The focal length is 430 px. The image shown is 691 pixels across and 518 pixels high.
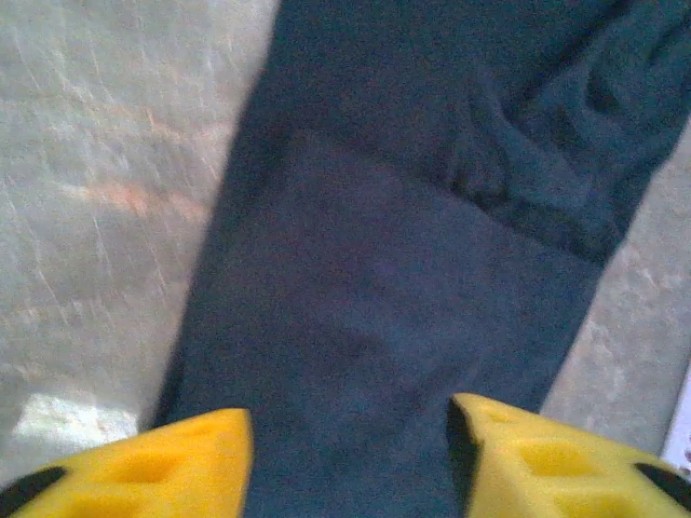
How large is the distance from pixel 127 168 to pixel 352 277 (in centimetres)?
11.6

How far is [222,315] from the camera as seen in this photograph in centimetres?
20.3

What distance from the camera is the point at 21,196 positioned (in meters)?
0.16

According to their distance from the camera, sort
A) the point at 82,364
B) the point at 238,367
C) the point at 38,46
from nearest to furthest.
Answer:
the point at 38,46 → the point at 82,364 → the point at 238,367

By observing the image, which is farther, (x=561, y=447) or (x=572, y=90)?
(x=572, y=90)

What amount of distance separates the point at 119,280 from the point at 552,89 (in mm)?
242

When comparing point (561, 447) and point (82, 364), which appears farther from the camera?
point (82, 364)

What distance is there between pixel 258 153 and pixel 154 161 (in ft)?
0.14

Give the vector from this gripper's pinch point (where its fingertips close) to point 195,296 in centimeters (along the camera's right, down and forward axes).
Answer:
(-6.8, -1.8, 10.3)

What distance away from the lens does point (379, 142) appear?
0.700 ft

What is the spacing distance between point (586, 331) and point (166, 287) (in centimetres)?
28.4

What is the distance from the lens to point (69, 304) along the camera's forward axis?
0.582 ft

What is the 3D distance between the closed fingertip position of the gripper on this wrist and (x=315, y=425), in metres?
0.15

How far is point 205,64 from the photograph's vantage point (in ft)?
0.58

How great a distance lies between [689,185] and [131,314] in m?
0.38

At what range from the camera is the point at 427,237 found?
0.774 feet

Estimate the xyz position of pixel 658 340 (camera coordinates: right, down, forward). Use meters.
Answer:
(0.258, 0.065, 0.341)

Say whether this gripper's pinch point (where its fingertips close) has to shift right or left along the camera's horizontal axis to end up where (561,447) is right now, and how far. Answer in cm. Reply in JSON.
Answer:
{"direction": "right", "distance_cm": 3.5}

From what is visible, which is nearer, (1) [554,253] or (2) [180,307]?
(2) [180,307]

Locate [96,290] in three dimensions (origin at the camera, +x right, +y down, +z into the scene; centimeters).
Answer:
(-10.4, 1.3, 18.0)

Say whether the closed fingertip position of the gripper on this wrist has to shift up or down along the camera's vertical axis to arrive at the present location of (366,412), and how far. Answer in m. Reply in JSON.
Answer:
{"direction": "down", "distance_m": 0.054}

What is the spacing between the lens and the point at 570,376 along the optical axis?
309 millimetres

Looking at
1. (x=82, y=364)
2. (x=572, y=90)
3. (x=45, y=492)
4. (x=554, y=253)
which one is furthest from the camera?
(x=554, y=253)

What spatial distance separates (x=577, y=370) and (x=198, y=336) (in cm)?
27.0

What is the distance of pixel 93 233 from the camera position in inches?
6.89

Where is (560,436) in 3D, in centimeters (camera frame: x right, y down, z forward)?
(3.7, 2.9, 7.0)

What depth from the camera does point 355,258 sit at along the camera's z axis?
22.2 cm
